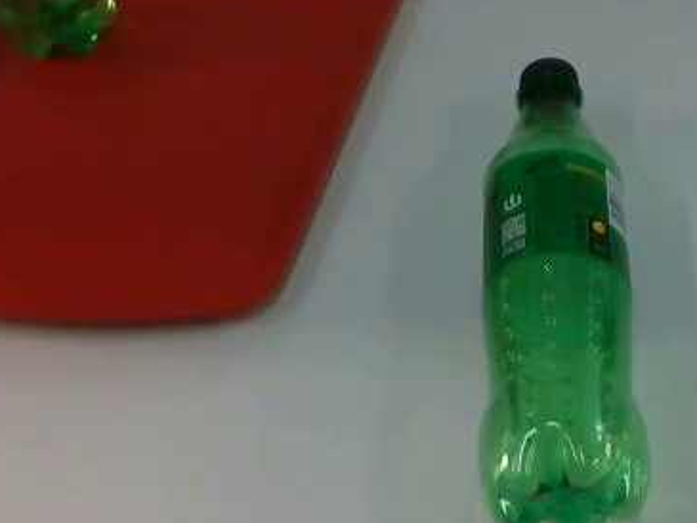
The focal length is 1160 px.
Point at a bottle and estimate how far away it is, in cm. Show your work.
Pixel: (564, 439)
Endpoints: (484, 300), (631, 300)
Span in the image = 631 - 484 = 147 px
Actual span ~ 5.8 cm
Distance = focal length * actual span / span in the image = 1160 * 5.8 / 147 = 45.8 cm
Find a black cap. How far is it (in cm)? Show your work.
Pixel: (547, 79)
Endpoints: (520, 82), (577, 82)
Span in the image = 577 - 520 = 57 px
Actual span ~ 2.7 cm
Distance = focal length * actual span / span in the image = 1160 * 2.7 / 57 = 54.9 cm
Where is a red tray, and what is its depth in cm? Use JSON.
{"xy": [140, 182], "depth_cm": 57.6}
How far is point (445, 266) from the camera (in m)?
0.530
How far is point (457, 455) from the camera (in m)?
0.464
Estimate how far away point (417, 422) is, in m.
0.475
